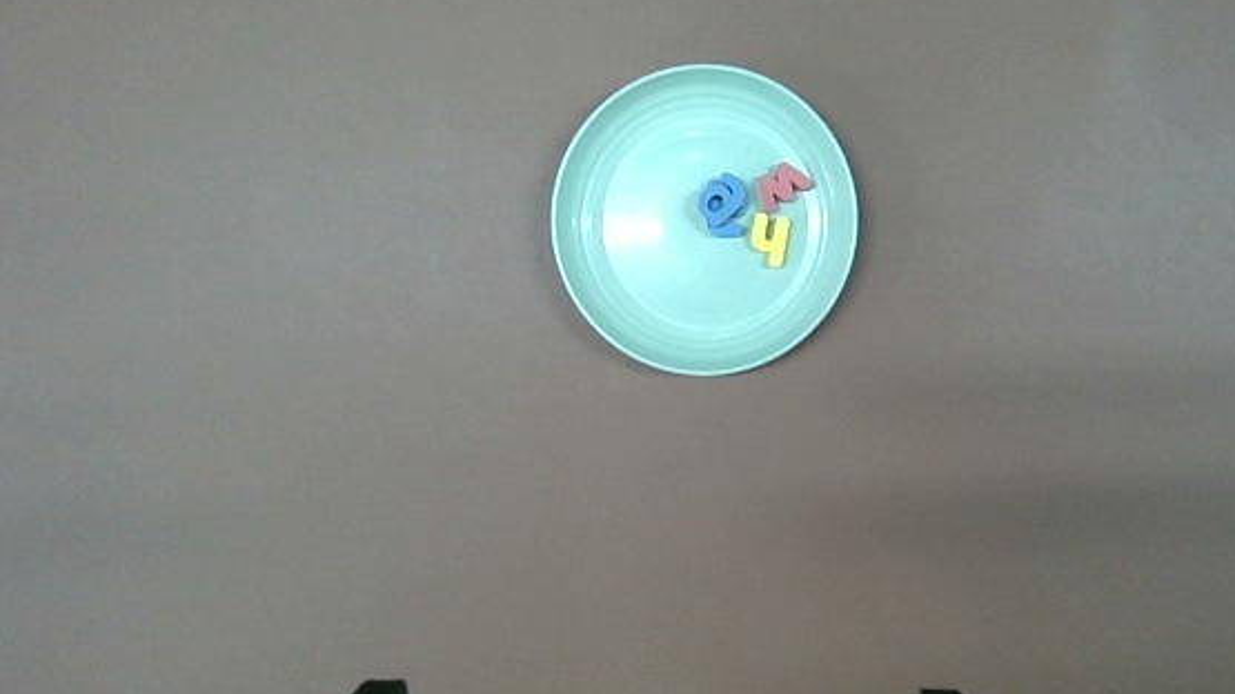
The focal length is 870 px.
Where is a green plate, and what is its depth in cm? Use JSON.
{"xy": [690, 301], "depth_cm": 58.4}
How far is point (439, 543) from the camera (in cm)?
61.5
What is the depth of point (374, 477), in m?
0.609
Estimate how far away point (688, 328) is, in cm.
58.4
